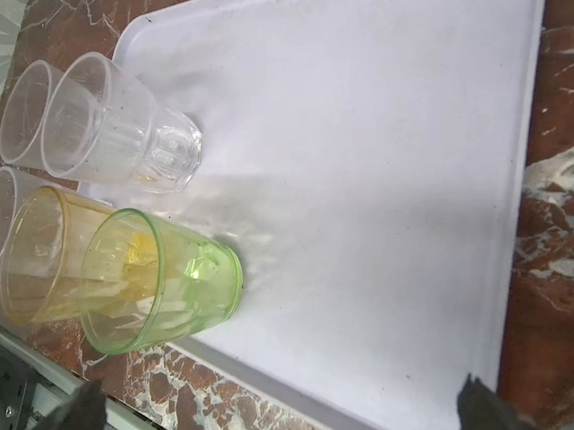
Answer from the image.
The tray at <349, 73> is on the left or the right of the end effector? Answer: right
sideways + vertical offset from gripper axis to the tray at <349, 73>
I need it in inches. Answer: right 2.0; up 1.9
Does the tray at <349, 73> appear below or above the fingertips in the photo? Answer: above
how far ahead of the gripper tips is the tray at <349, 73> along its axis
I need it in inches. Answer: 7.1
